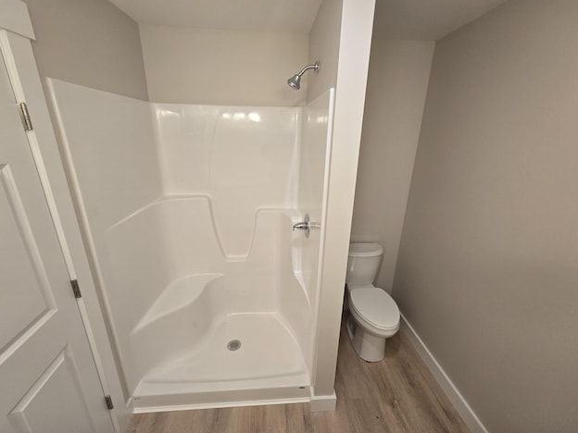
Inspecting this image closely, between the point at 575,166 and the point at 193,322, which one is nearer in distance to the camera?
the point at 575,166

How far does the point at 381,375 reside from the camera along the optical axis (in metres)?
1.67

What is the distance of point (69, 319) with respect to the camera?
3.29 ft

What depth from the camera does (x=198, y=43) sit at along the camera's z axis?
168 centimetres

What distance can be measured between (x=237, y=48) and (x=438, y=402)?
2.64m

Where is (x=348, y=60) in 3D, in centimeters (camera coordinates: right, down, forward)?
(23, -60, 95)

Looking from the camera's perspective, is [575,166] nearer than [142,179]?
Yes

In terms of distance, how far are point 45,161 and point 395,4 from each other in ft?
5.44

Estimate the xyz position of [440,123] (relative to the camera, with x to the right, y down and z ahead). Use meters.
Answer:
(1.00, -0.61, 1.62)

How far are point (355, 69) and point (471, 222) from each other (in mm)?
1065

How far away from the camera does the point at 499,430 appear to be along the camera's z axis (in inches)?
47.1

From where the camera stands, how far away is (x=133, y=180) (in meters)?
1.46

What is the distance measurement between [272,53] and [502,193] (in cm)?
165

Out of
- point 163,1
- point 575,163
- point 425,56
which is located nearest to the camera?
point 575,163

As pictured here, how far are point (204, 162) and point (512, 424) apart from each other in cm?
229

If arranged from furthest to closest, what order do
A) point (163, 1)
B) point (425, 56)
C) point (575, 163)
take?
point (425, 56)
point (163, 1)
point (575, 163)

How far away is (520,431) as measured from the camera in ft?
3.61

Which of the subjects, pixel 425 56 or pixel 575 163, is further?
pixel 425 56

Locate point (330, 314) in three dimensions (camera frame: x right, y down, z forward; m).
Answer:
(0.22, 0.52, 1.29)

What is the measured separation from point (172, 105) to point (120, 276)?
46.4 inches

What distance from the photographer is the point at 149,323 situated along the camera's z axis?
1477mm

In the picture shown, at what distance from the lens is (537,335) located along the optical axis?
104cm

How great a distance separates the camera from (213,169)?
188 cm
